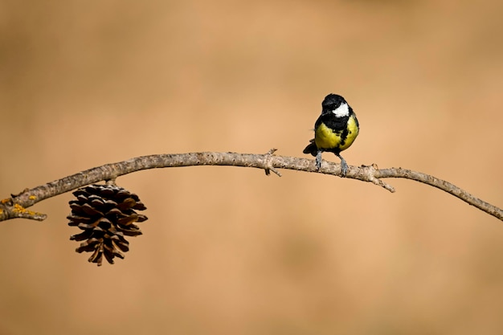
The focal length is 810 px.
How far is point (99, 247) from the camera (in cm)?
63.7
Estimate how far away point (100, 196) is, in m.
0.630
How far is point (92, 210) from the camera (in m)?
0.629
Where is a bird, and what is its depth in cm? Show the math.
Position in the image: (333, 130)
Edge pixels: (318, 169), (341, 96)
Size in the image = √((341 - 318)² + (169 - 96)²) = 77 px
True size ≈ 9.5 cm
Depth = focal length · true size / size in the image = 810 · 9.5 / 77 = 99.9 cm
